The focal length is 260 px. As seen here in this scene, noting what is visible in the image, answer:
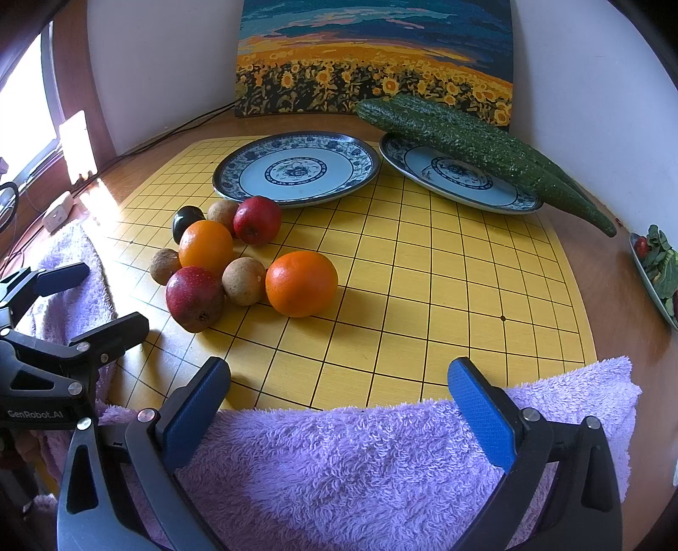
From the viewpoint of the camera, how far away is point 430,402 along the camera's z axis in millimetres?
98

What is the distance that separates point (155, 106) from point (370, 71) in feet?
1.43

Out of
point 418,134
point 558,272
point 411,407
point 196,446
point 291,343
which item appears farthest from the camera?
point 418,134

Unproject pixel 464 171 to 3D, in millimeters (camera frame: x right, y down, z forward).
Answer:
(127, -116, 227)

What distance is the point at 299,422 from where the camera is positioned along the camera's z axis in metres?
0.09

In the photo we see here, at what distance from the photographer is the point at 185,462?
0.06m

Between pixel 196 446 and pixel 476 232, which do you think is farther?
pixel 476 232

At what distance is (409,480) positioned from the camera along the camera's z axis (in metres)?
0.07

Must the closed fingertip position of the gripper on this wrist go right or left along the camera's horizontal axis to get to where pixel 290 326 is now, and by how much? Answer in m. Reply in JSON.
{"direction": "left", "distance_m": 0.026}

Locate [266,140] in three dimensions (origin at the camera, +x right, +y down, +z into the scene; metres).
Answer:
(-0.080, -0.158, 0.246)

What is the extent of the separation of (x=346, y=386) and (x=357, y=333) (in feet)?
0.09

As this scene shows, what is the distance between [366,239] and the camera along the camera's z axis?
0.17 meters

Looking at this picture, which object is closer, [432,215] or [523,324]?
[523,324]

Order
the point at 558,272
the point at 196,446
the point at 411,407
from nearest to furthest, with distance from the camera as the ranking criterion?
1. the point at 196,446
2. the point at 411,407
3. the point at 558,272

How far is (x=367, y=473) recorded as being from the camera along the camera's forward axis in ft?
0.24

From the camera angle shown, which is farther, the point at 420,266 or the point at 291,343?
the point at 420,266

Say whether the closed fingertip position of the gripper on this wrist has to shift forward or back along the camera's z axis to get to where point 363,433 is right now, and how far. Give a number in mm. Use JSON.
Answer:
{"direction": "back", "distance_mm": 45}

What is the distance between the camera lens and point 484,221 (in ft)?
0.61

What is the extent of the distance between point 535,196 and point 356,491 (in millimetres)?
249

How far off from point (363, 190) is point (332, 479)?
19.8 cm

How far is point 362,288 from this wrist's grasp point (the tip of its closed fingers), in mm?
40

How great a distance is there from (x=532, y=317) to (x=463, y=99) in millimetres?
384

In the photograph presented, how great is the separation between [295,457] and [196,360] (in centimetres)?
7.2

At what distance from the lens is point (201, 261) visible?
0.13 m

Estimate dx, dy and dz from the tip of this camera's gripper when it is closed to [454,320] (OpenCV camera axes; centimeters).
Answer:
(6.1, -1.7, 0.2)

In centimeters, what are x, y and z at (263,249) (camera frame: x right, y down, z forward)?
(-4.9, -2.3, 16.2)

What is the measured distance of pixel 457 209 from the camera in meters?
0.19
